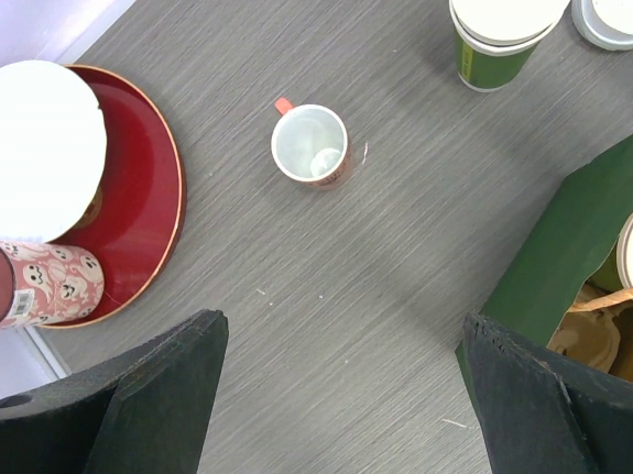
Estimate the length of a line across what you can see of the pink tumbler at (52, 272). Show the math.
Actual span ≈ 8.4 cm
Opposite edges: (52, 244), (52, 324)
Span in pixels = 324 - 244 = 80 px
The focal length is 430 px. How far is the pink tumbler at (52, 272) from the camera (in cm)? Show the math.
Distance from the camera = focal length × actual span / span in pixels = 430 × 8.4 / 80 = 45.1 cm
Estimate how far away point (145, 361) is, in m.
0.10
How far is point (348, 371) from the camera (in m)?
0.45
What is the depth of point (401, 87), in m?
0.45
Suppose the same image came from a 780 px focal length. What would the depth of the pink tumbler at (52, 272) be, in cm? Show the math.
Distance from the camera = focal length × actual span / span in pixels = 780 × 8.4 / 80 = 81.9 cm
